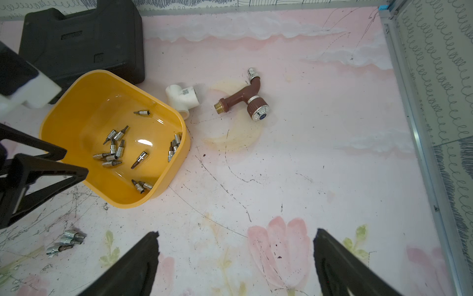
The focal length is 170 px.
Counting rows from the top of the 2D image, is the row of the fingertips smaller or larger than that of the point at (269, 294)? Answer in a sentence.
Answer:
The row number is smaller for the fingertips.
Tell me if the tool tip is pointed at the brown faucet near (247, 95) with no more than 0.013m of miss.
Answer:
No
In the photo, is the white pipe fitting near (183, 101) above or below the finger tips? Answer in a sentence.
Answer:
In the photo, the white pipe fitting near (183, 101) is above the finger tips.
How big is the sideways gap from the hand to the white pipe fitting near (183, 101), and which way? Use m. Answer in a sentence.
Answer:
I need to move sideways to line up with the white pipe fitting near (183, 101), and the move is 0.100m left.
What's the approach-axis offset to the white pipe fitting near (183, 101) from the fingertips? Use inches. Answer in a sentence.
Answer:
Measured along the approach axis, the fingertips are short of the white pipe fitting near (183, 101) by 10.0in.
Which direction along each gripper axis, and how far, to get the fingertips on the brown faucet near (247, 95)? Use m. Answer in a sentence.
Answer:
The hand-frame displacement from the fingertips to the brown faucet near (247, 95) is 0.022m right, 0.024m up and 0.267m forward.
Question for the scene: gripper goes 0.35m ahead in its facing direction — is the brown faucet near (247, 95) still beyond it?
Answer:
No
